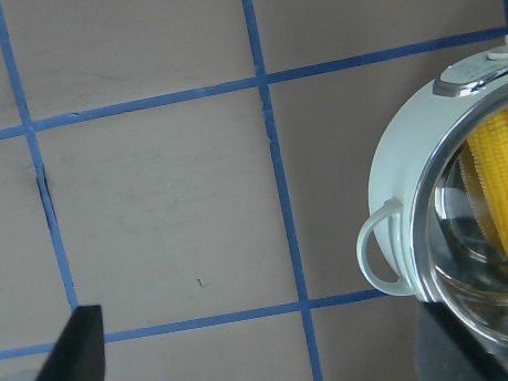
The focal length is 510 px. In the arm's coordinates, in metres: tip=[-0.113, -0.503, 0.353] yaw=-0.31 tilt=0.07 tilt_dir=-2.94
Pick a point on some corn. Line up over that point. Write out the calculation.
Corn: pixel (506, 151)
Spot straight below the gripper: (248, 140)
Error right in the picture ≈ 0.204 m
Error up in the picture ≈ 0.005 m, after correcting for the viewing angle (in raw pixels, the point is below the landing spot)
Picture right, in the arm's axes = (cos(yaw), sin(yaw)) = (cos(-0.31), sin(-0.31)) = (0.952, -0.305)
Picture up, in the arm's axes = (-sin(yaw), cos(yaw)) = (0.305, 0.952)
Move = error right * picture right + error up * picture up = 0.204 * (0.952, -0.305) + 0.005 * (0.305, 0.952) = (0.196, -0.057) m
Target = tip + move = (-0.113, -0.503) + (0.196, -0.057) = (0.083, -0.560) m
Distance to move = sqrt(0.196^2 + (-0.057)^2) = 0.204 m
Already lined up (within 0.02 m)? 0.204 >= 0.02, so no
